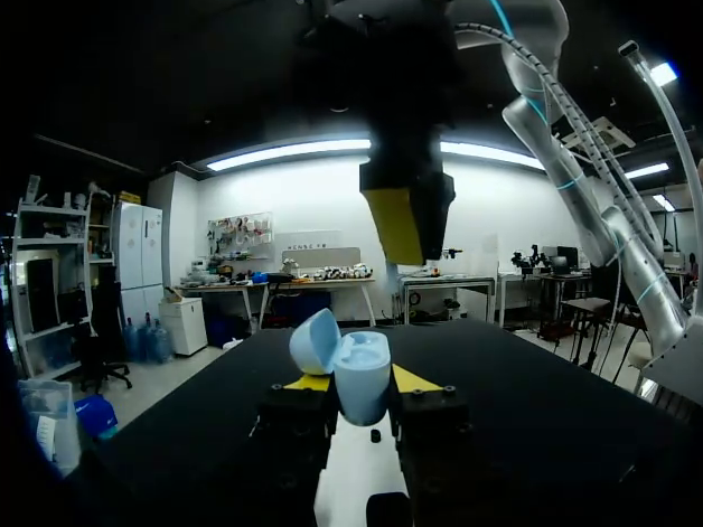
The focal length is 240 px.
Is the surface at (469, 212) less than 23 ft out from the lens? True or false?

True

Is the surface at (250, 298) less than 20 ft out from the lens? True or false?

True

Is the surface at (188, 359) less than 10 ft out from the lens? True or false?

True

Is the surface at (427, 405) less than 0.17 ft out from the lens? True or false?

False

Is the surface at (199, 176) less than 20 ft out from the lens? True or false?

True

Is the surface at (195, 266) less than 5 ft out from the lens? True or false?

False

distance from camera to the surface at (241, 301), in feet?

That's 9.7 ft.

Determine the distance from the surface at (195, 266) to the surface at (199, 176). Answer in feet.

5.2 ft

